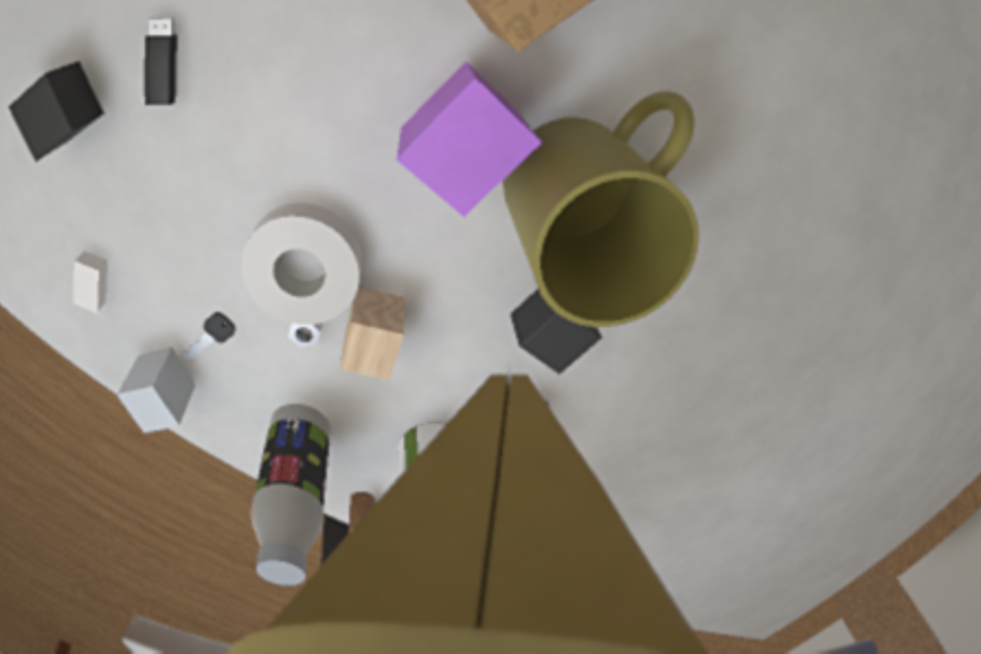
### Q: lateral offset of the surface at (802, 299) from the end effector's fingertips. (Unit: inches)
right by 9

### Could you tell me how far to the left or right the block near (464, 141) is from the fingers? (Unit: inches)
left by 1

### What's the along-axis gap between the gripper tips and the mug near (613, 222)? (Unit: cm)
19

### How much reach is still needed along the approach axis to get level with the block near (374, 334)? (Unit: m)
0.14

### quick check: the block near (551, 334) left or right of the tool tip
right

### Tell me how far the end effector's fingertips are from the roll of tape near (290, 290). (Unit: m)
0.21

